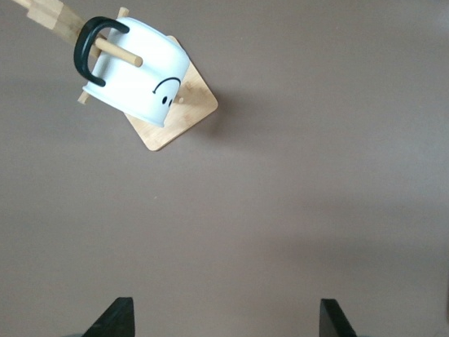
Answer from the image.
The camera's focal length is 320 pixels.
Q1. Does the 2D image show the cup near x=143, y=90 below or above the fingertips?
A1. above

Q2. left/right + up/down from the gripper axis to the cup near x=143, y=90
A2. left: 96 millimeters, then up: 156 millimeters

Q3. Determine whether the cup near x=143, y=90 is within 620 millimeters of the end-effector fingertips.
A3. yes

